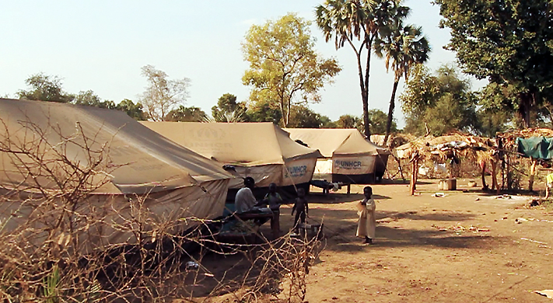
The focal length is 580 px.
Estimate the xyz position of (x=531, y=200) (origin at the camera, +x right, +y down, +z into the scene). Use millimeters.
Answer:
(7899, 1530, 17921)

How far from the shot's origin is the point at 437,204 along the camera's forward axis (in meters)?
18.1

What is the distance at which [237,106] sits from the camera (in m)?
45.4

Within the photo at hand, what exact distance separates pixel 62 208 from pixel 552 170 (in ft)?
70.3

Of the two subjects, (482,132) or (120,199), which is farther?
(482,132)

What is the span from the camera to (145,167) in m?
8.72

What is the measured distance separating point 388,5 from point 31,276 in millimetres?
30481

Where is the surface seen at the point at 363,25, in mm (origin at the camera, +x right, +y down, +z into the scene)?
(4768, -6918, 31764)

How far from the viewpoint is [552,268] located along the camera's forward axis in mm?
9195

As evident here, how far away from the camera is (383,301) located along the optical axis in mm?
7281

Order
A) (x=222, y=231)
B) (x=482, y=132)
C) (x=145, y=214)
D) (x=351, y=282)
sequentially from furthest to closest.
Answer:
(x=482, y=132), (x=222, y=231), (x=351, y=282), (x=145, y=214)

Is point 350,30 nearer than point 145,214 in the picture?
No

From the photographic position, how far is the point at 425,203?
18.5 meters

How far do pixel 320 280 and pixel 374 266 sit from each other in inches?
54.1

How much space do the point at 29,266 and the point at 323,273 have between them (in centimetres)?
543

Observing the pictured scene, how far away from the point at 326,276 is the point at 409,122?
4993 centimetres

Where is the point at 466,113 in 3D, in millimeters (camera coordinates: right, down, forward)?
(15988, -3177, 48804)

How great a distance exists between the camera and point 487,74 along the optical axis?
29.4 meters

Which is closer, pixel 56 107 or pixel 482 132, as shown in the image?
pixel 56 107

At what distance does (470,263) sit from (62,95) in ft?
136

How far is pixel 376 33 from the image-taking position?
32129 millimetres

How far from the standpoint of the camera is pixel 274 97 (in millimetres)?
40078

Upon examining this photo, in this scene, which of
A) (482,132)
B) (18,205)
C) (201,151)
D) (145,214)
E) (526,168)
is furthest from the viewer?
(482,132)
